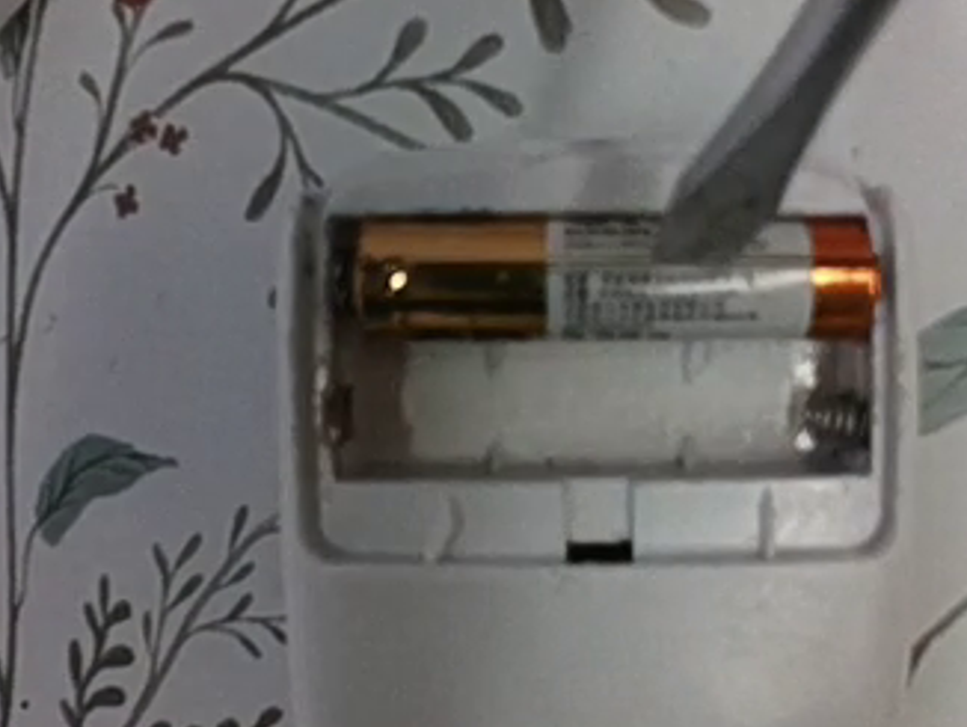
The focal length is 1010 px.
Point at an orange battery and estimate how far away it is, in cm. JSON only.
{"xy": [579, 274], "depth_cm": 8.0}
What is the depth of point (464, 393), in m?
0.084
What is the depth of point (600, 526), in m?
0.080
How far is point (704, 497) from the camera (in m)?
0.080
